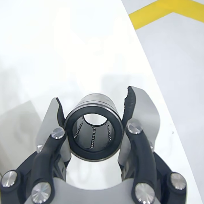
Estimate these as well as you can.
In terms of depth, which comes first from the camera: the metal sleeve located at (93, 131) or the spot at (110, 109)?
Closer: the spot at (110, 109)

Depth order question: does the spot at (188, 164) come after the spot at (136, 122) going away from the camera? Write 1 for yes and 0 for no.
1

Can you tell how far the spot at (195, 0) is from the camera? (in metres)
Around 0.726 m.

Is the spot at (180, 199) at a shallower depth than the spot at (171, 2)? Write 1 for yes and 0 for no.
1

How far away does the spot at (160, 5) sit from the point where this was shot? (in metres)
Close to 0.749 m.

